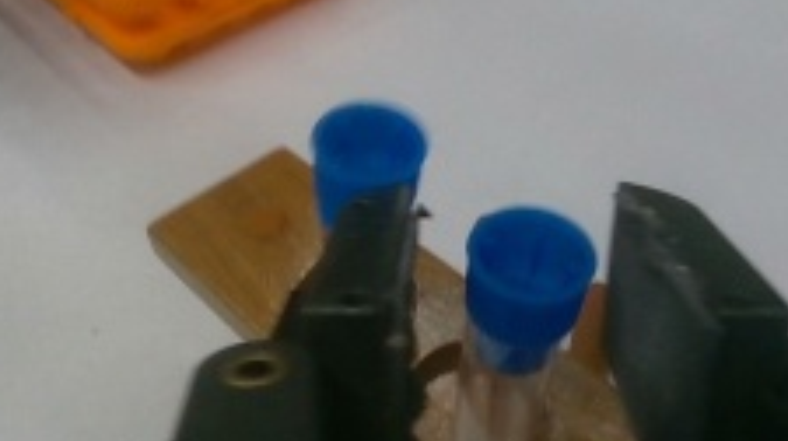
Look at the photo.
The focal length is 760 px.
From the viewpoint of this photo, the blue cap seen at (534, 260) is 8 centimeters away.
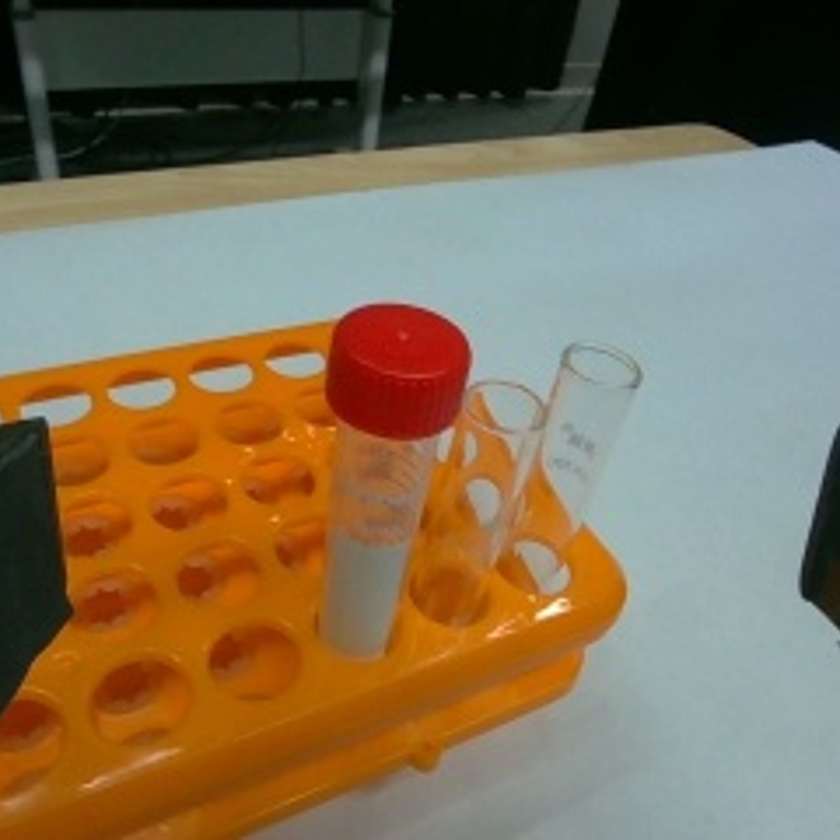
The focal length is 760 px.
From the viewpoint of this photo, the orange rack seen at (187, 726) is 14 centimeters away.
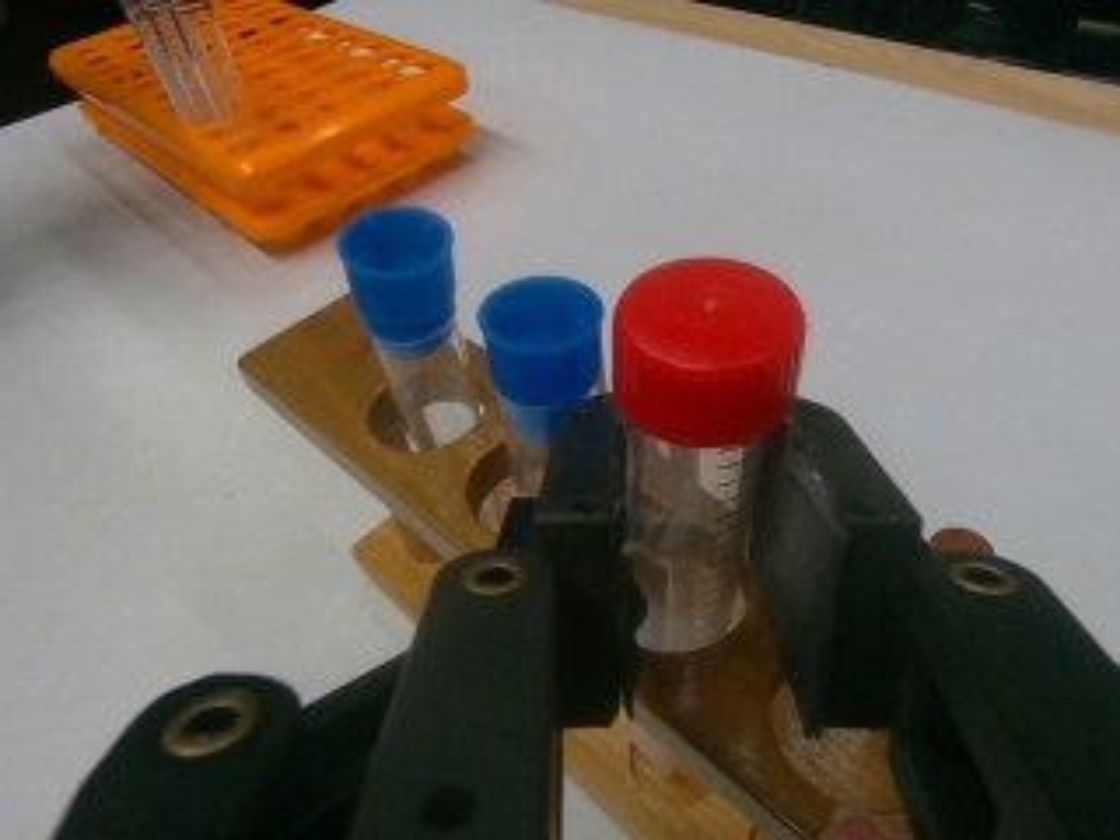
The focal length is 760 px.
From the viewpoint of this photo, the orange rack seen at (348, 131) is 33 centimeters away.
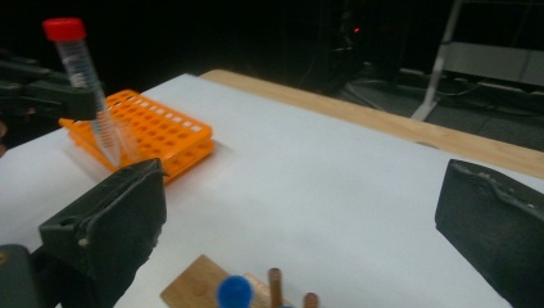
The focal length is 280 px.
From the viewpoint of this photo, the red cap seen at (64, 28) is 19 centimeters away.
